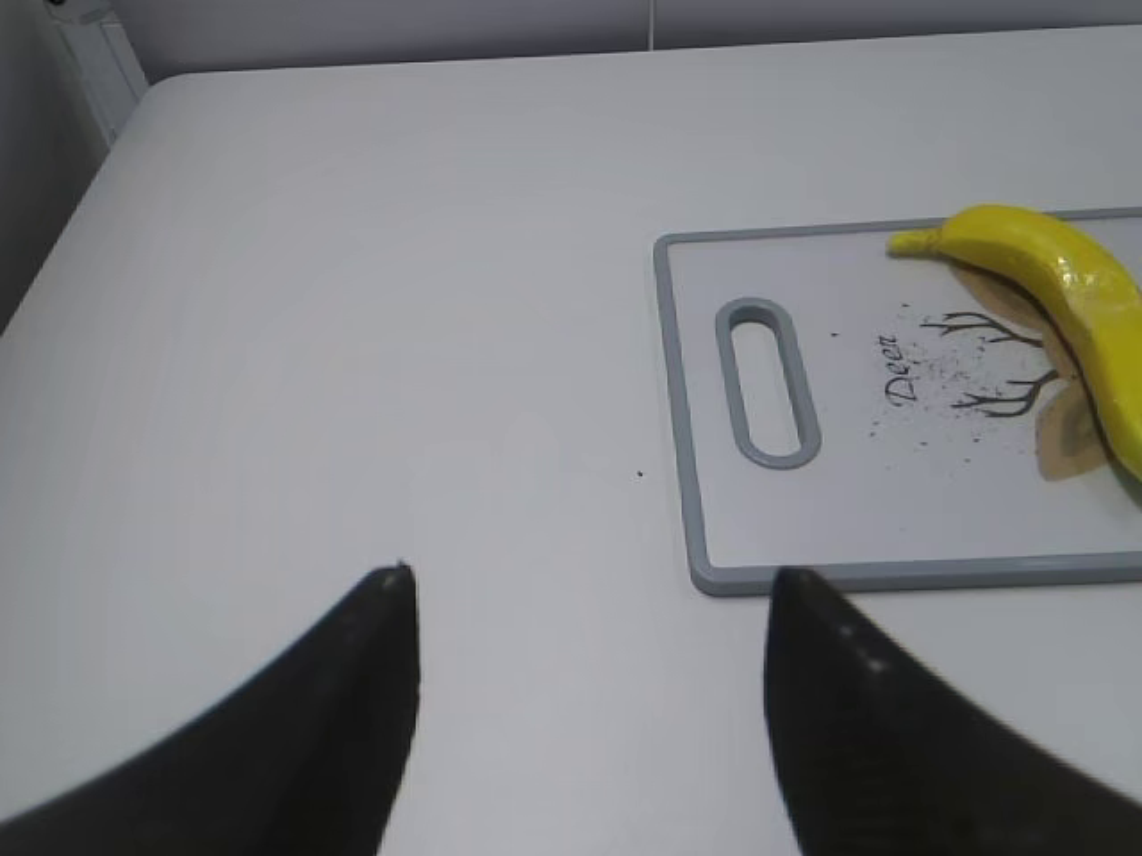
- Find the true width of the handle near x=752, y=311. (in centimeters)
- Around 4.1 centimeters
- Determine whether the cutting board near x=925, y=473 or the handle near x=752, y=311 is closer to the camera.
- The cutting board
